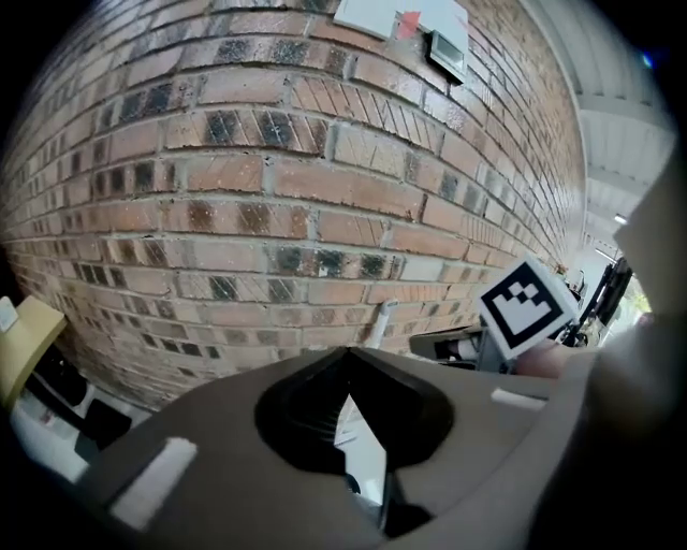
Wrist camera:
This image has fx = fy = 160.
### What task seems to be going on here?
A gripper is being held or moved near a brick wall, but the exact task isn't clear from this view.

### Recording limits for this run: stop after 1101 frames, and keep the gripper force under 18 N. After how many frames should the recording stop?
The recording should stop after 1101 frames.

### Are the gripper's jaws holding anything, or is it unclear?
It is unclear

### Report the depth value at the spot at pixel (x=345, y=237). I need it in mm.
About 254 mm

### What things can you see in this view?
There is a brick wall, a white block with a black and white square marker, a yellowish board at the left, a grey gripper and some dark clutter at the right.

### Identify whichever of the point at (x=378, y=323) and the spot at pixel (x=347, y=138) lies farther from the camera.
The point at (x=378, y=323)

